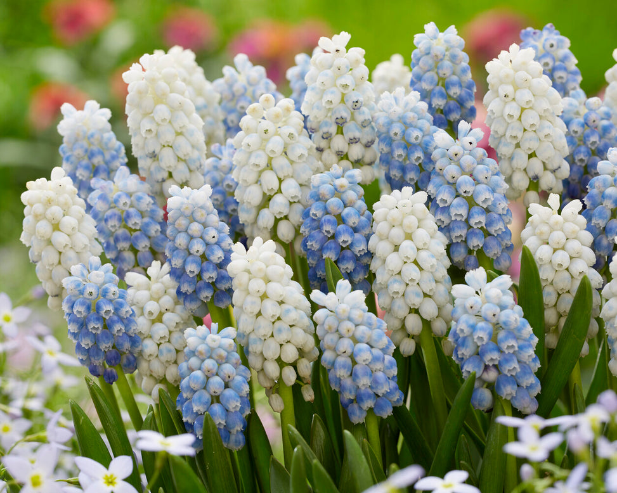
At its longest, the muscari flower head at (271,315) measures roughly 5.6 centimeters.
The span of the grape hyacinth flower spike at (470,201) along its longest direction is 5.0 centimeters.
The span of the green strap-shaped leaf at (567,349) from edge to edge is 0.8 centimeters.
From the lens, the muscari flower head at (271,315) is about 37.3 centimeters away.
Edge to edge, the grape hyacinth flower spike at (470,201) spans 2.7 centimeters.
In camera coordinates, the grape hyacinth flower spike at (470,201) has a depth of 40.2 centimeters.
Edge to edge, the muscari flower head at (271,315) spans 2.4 centimeters.
